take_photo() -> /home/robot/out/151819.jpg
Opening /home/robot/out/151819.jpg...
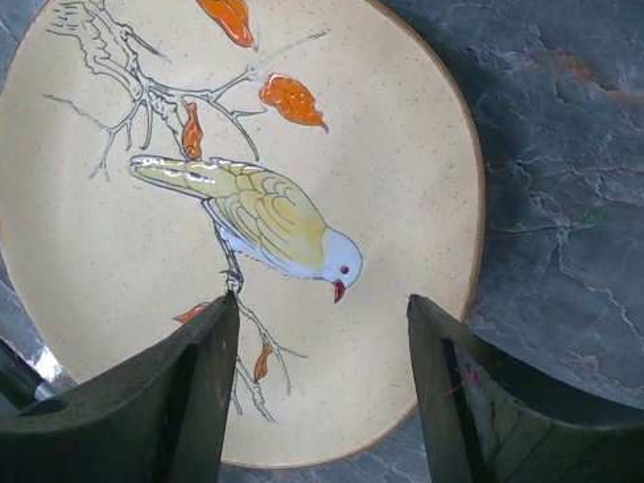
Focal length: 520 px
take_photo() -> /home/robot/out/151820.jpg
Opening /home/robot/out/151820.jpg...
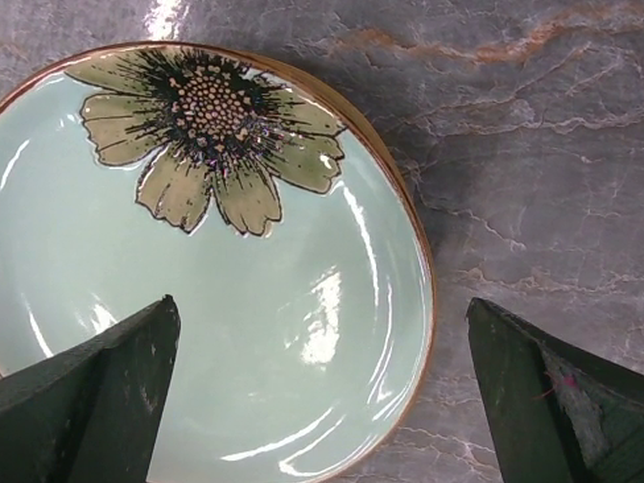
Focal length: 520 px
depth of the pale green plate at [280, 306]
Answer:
21.7 centimetres
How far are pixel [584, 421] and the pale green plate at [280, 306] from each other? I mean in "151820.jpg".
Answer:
14.7 centimetres
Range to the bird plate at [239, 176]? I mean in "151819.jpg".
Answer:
20.2 centimetres
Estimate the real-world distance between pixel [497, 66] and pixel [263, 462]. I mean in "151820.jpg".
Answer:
19.3 centimetres
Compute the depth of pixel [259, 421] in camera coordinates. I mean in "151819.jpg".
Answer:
22.0 centimetres
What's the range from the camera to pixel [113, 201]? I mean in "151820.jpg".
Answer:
21.0 centimetres
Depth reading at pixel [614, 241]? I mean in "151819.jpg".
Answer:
17.8 centimetres
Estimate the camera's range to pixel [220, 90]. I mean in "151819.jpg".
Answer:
19.4 centimetres
